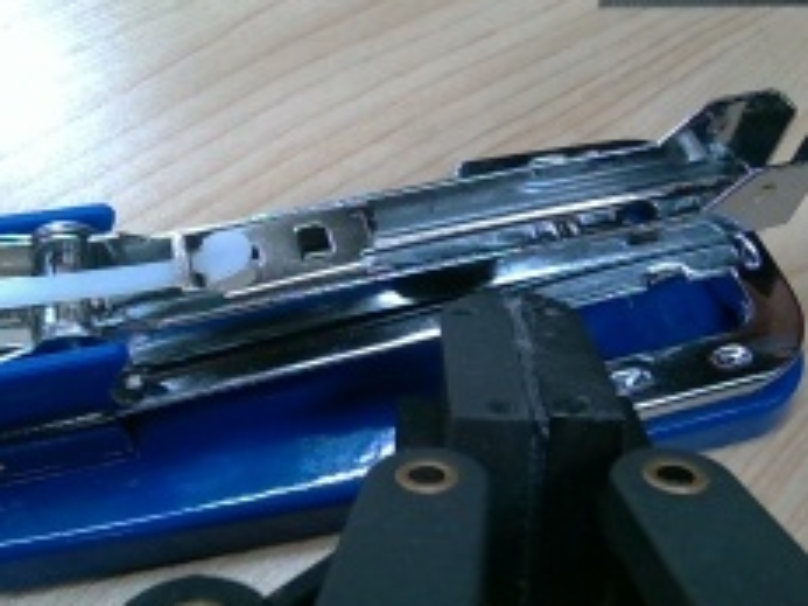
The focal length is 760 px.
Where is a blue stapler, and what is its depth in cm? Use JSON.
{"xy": [145, 383], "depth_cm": 10.0}
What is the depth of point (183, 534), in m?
0.10
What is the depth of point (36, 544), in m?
0.10
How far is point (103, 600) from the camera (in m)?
0.10
